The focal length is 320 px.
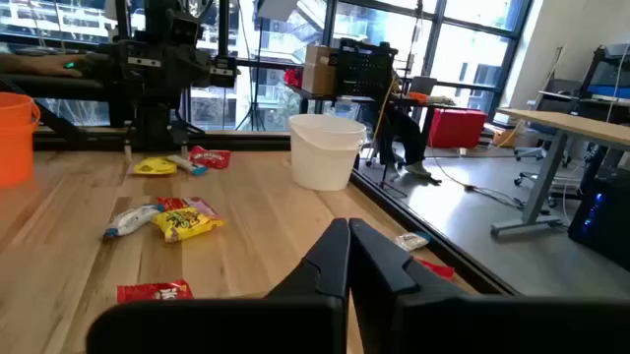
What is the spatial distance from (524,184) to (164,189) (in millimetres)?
3828

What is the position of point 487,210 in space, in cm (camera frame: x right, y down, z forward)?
(143.4, 29.0, 274.8)

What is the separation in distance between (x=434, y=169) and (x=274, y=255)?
3.434 metres

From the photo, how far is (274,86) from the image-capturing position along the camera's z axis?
11.852 ft

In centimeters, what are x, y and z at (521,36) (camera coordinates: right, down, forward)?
(293.2, -206.6, 465.6)

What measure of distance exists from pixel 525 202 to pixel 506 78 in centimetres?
270.8

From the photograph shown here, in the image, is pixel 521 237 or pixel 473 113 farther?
pixel 473 113

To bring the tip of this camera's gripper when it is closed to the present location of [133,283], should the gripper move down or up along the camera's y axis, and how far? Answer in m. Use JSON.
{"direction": "down", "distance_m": 0.089}

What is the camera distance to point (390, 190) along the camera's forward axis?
113.97 inches

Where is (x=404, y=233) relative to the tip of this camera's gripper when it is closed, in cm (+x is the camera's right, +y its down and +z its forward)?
(11.5, 6.7, 37.6)

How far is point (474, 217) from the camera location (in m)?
2.595

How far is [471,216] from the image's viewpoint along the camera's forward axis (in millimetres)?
2605

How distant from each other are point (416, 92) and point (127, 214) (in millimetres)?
2969

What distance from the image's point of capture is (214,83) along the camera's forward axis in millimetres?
576

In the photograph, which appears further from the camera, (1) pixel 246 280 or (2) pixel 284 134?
(2) pixel 284 134

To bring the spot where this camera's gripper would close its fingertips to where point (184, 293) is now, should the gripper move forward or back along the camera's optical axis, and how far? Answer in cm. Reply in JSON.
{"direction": "forward", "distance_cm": 19.2}

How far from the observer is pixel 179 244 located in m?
0.389

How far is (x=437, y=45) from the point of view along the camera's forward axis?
4328 millimetres

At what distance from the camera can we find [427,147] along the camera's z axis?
4200 mm

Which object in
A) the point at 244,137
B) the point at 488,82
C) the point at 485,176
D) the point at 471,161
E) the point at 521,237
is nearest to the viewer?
the point at 244,137

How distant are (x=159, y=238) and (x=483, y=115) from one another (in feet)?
15.185

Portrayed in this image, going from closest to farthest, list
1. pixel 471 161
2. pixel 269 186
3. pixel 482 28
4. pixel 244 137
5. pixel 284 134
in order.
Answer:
pixel 269 186, pixel 244 137, pixel 284 134, pixel 471 161, pixel 482 28

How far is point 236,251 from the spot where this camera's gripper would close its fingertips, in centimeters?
31.3

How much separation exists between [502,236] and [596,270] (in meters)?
0.562

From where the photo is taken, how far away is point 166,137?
0.669 meters

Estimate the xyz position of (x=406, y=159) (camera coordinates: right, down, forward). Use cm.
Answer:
(88.1, -18.3, 333.7)

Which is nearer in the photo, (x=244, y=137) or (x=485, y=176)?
(x=244, y=137)
